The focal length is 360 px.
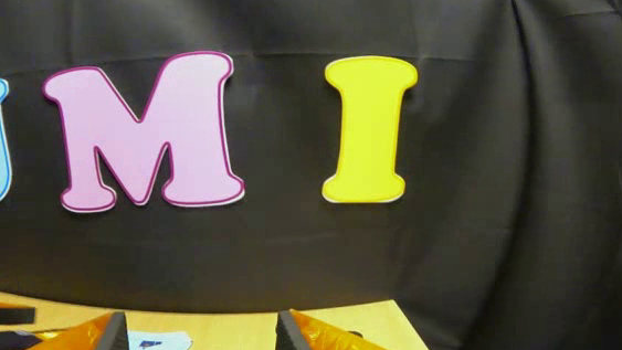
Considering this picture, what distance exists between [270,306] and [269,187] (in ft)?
1.03

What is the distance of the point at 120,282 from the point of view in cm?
65.6

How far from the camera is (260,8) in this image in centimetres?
55.9

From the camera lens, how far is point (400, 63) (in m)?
0.62

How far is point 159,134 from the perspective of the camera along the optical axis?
0.58 metres

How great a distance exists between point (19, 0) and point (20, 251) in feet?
2.11

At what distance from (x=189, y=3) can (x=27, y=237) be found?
0.66 metres

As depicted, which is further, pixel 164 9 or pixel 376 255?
pixel 376 255

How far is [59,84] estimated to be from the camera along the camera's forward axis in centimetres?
50.8

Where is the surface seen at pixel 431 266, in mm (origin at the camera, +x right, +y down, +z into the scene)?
(286, 229, 752)

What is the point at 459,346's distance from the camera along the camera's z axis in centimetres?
81.9

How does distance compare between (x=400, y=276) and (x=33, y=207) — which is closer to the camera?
(x=33, y=207)

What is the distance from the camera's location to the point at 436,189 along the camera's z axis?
2.310ft

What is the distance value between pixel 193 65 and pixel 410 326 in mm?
702

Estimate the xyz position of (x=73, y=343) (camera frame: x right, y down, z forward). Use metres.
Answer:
(-0.080, 0.074, 0.094)

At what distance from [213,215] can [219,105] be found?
0.765ft

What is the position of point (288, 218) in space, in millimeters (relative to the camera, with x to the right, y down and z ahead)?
(-40, 92, 670)

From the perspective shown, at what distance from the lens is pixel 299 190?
2.157 feet

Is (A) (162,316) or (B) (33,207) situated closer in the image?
(B) (33,207)

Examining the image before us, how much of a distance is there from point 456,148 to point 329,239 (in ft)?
1.08

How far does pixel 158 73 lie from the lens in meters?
0.55
